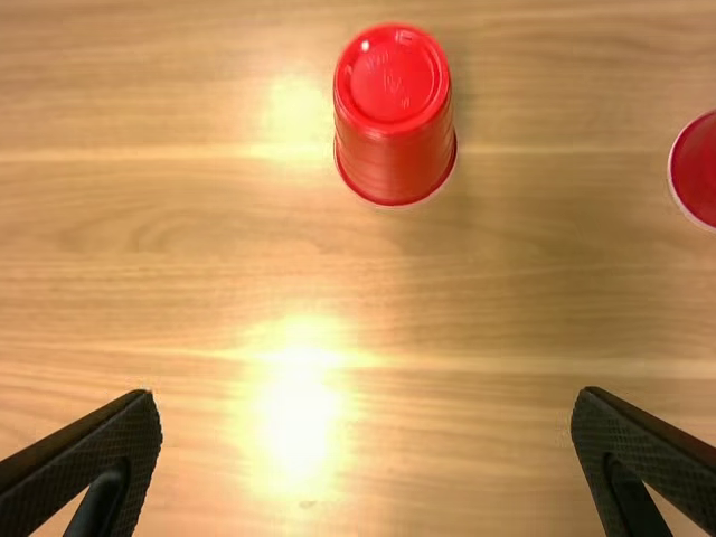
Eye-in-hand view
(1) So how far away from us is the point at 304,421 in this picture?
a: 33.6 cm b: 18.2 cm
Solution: a
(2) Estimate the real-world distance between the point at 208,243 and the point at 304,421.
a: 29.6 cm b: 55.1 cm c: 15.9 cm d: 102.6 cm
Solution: c
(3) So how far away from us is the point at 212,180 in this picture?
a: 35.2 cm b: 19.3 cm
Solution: a
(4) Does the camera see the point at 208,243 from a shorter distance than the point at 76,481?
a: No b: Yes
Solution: a
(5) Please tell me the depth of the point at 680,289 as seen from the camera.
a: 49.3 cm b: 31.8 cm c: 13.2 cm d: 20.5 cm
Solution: b
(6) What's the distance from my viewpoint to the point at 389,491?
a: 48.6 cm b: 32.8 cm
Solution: b
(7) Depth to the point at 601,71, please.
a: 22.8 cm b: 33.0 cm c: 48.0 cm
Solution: b
